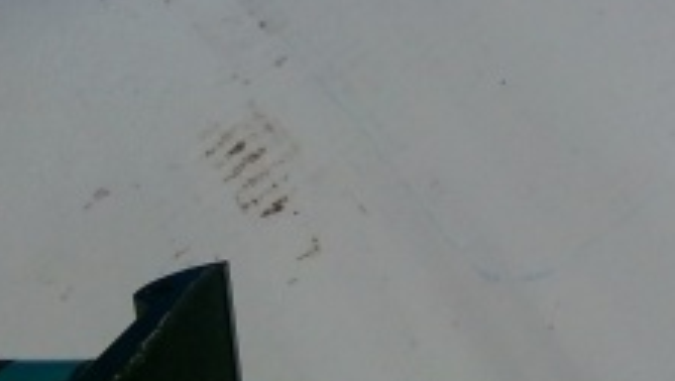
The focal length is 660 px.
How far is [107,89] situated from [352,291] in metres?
0.204

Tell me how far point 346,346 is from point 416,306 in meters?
0.038

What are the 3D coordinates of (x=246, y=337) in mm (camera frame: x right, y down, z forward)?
(-44, 73, 328)

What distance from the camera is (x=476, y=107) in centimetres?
35.6

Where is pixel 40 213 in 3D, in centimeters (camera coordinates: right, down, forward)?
(-16.3, 1.4, 39.1)

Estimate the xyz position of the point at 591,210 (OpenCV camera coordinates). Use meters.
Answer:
(0.126, 0.009, 0.315)

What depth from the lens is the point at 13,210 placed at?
397 millimetres

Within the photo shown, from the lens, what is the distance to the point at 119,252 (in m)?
0.367

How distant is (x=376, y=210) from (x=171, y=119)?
138mm

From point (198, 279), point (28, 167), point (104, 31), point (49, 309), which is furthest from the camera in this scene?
point (104, 31)

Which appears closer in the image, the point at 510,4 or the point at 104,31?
the point at 510,4

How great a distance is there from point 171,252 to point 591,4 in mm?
270

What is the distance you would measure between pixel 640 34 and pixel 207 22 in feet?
0.840

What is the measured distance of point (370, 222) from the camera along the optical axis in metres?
0.340

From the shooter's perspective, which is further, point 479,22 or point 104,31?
point 104,31

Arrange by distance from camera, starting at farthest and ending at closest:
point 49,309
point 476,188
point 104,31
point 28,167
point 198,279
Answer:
point 104,31
point 28,167
point 49,309
point 476,188
point 198,279

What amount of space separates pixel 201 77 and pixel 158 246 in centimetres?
10.8

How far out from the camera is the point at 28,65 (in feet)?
1.463

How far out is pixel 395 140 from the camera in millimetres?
359

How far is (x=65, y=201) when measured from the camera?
15.42 inches

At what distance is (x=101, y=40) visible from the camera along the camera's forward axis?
0.442 meters

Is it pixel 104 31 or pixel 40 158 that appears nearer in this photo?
pixel 40 158

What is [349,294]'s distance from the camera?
32.5 centimetres
